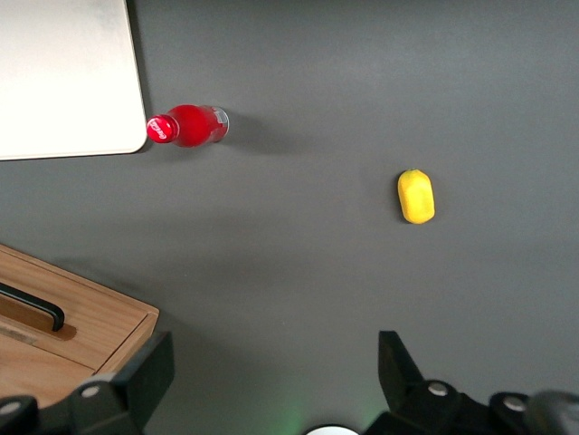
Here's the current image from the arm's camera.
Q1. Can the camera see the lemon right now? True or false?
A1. true

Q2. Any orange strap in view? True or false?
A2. false

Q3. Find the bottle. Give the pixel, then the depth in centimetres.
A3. (187, 125), 38.4 cm

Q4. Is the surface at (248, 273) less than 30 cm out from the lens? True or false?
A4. false

